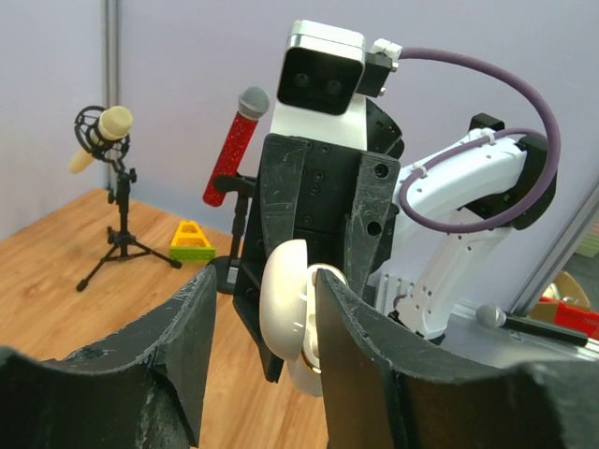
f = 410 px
[INFO] farther from viewpoint the spot at pixel (276,21) vs the spot at pixel (532,399): the spot at pixel (276,21)
[INFO] the spot at pixel (307,156) or the spot at pixel (456,217) farther away: the spot at pixel (456,217)
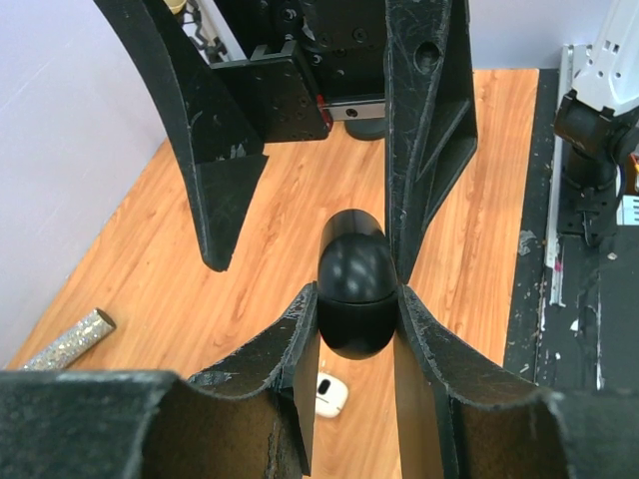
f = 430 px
[INFO] farther from viewpoint the spot at pixel (326,209) vs the spot at pixel (44,455): the spot at pixel (326,209)
[INFO] the spot at pixel (550,265) or the spot at pixel (84,89) farther away: the spot at pixel (84,89)
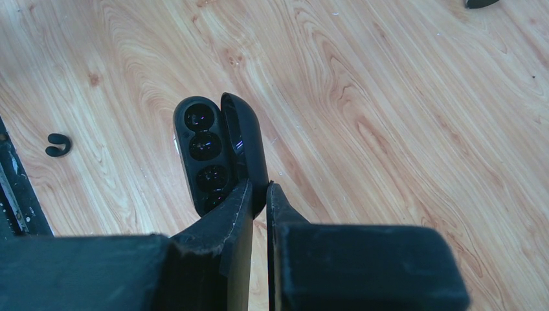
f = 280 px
[INFO] the spot at pixel (484,295) or the spot at pixel (241,146) farther away: the spot at pixel (484,295)
